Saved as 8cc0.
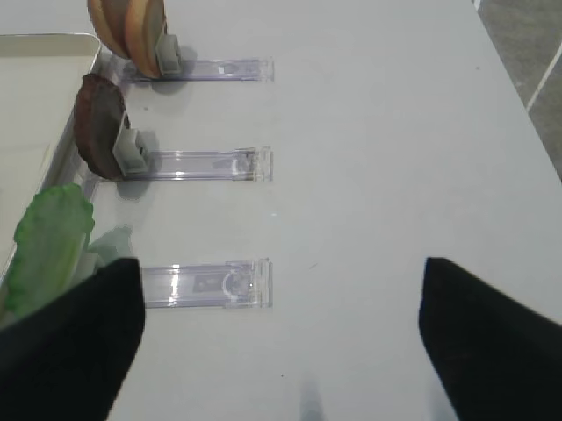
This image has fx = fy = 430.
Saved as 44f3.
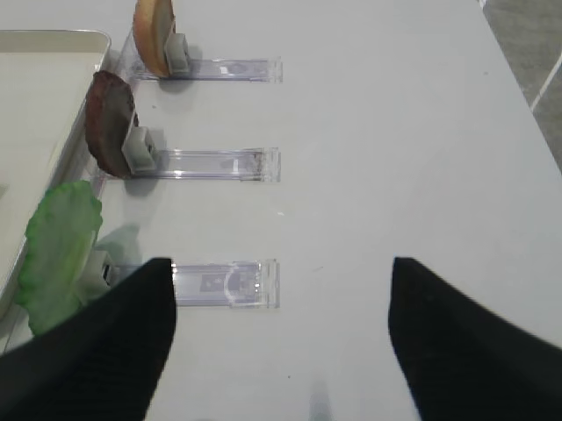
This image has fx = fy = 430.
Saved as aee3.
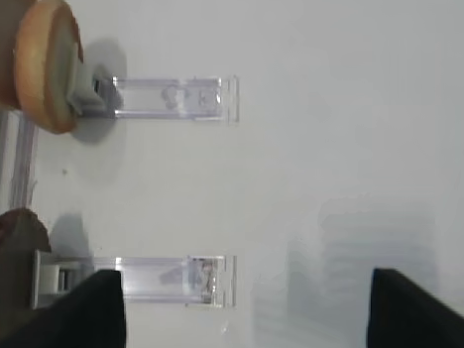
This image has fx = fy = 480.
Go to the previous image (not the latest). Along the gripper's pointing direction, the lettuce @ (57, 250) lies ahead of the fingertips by 138 mm.
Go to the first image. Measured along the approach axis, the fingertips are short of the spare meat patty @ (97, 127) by 242 mm.
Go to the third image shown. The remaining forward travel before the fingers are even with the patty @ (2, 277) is 152 mm.
